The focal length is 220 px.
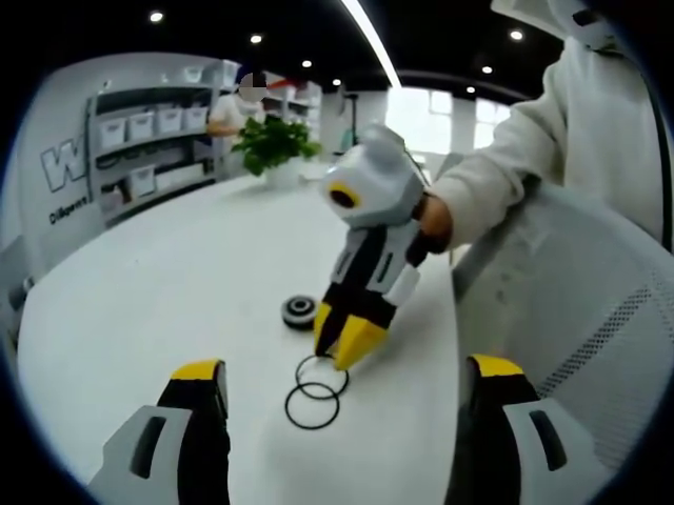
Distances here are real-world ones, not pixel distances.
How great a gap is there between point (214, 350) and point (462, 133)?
554.6 centimetres

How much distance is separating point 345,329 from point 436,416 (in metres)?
0.106

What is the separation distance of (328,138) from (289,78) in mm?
1744

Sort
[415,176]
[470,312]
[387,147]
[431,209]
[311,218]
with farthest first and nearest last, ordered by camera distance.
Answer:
[311,218] > [470,312] > [431,209] > [415,176] > [387,147]

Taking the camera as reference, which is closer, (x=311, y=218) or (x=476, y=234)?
(x=476, y=234)

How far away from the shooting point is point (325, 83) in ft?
13.620

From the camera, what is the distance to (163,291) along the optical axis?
0.850 ft

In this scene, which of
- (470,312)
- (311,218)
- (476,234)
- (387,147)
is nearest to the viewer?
(387,147)

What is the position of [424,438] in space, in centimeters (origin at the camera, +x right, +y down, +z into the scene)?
(6.1, 13.5, 12.0)

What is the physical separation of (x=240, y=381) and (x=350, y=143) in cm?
224.2

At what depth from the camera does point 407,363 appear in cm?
18.7

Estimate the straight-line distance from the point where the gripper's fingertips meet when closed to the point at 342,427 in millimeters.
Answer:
70

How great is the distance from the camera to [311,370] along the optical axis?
0.180 meters

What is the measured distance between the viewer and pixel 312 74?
11.986 feet

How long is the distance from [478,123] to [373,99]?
2.511m

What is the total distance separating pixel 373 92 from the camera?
417.5cm

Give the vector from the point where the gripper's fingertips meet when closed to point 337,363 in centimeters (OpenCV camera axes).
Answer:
(-0.8, 2.3, 4.7)

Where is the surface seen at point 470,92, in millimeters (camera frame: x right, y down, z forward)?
(2884, -3807, 3433)

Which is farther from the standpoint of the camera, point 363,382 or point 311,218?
point 311,218

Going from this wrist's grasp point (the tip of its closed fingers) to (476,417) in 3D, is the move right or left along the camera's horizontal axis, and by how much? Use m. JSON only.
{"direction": "right", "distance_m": 0.049}

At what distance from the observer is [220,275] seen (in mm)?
308

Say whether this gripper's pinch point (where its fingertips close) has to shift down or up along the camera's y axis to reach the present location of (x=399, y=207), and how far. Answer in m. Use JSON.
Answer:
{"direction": "up", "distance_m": 0.097}

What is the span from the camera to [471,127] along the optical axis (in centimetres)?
383.6

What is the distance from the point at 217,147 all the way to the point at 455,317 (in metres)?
2.533

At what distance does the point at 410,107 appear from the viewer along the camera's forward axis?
4115 mm

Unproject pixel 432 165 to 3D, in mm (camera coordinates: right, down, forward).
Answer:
(1951, -2054, 4365)
